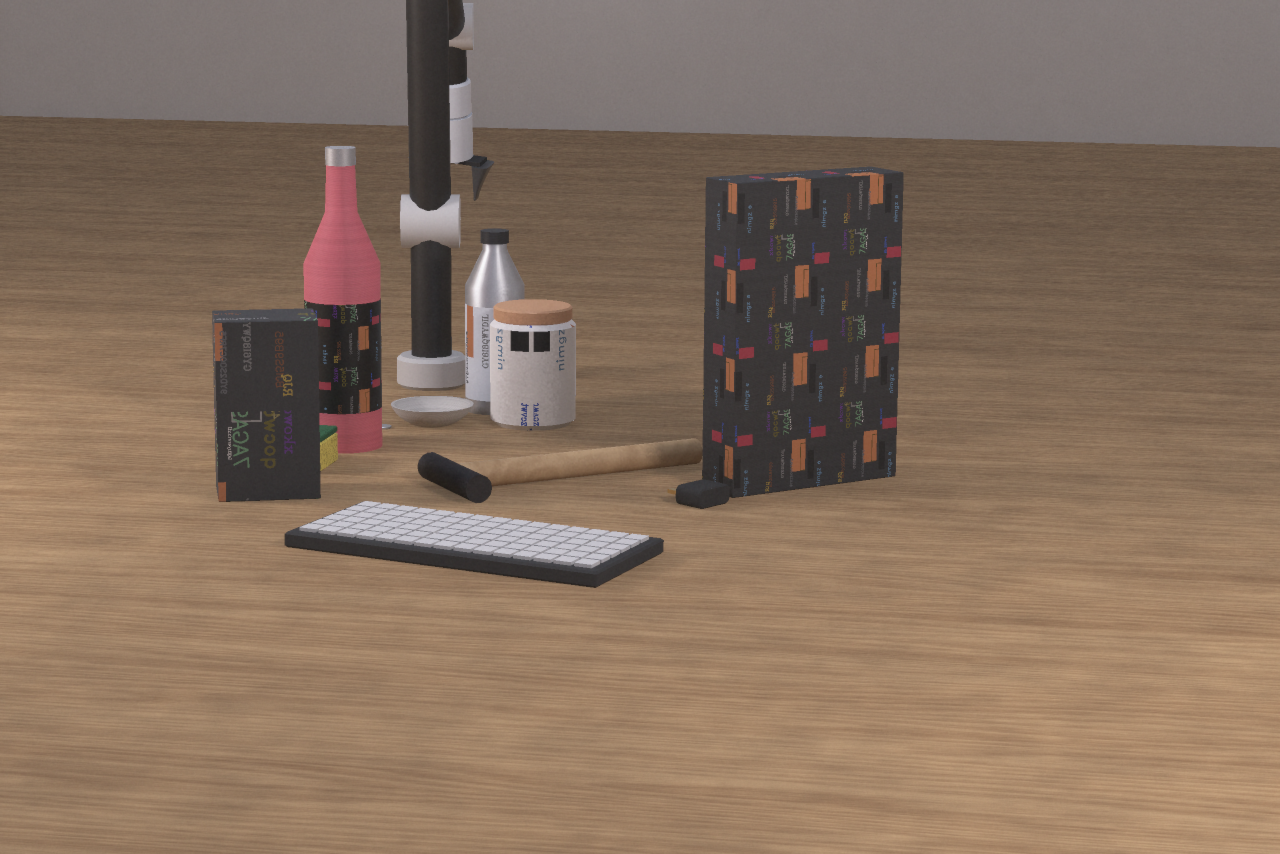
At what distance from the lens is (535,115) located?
5919 mm

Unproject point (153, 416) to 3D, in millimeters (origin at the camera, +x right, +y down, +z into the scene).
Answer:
(-514, -11, 2994)

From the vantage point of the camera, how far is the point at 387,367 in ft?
10.752

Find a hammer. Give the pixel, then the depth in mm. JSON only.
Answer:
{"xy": [553, 466], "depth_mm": 2698}

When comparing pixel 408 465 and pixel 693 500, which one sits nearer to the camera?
pixel 693 500

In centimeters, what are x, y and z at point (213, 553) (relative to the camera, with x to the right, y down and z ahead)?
(-36.5, 10.8, 242.9)

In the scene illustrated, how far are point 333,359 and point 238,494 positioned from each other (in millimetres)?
237

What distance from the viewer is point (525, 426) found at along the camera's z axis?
293.1 cm

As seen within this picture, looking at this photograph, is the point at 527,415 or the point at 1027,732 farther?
the point at 527,415

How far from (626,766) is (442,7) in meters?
1.352

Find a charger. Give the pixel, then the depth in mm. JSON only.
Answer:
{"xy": [701, 494], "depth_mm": 2596}

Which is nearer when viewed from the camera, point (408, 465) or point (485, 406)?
point (408, 465)

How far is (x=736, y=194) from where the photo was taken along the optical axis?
8.487 feet

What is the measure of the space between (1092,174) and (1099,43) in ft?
1.946

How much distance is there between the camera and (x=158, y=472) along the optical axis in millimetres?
2733

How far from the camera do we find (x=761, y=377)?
8.652 feet

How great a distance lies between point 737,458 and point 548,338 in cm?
35.3

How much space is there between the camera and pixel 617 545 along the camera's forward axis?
94.40 inches

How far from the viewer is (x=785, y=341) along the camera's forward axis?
264.4 cm
